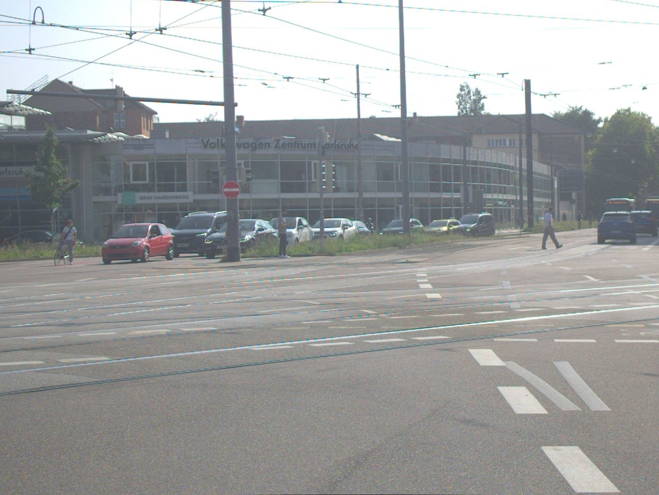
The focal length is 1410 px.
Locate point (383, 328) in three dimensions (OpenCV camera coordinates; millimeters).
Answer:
(696, 1032, 18086)

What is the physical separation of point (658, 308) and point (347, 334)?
5780 millimetres

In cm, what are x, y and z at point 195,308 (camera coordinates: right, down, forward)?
(-221, 99, 2326)

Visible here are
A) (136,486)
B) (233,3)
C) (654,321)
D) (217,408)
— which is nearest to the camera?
(136,486)

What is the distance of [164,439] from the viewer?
9763 mm

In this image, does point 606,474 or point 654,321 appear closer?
point 606,474

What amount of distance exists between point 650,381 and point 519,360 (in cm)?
192

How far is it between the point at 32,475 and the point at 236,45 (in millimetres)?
39976

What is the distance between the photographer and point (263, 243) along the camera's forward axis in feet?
174

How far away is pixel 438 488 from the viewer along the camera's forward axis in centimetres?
820

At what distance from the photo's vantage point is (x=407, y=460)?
29.6ft

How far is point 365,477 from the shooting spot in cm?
854

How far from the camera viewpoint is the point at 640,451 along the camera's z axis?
935cm

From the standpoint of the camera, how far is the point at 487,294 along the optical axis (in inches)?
1000

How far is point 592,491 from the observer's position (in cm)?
808

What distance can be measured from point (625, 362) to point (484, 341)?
2.53m

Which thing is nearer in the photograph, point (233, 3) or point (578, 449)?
point (578, 449)

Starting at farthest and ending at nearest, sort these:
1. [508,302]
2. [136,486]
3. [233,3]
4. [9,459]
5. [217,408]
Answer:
[233,3] > [508,302] > [217,408] > [9,459] > [136,486]

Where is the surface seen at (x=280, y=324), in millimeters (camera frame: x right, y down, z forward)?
(-670, 1041, 19318)

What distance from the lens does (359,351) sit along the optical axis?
15239 millimetres

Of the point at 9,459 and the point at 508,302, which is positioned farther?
the point at 508,302

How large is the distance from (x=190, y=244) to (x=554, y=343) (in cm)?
4342

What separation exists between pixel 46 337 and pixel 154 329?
142cm
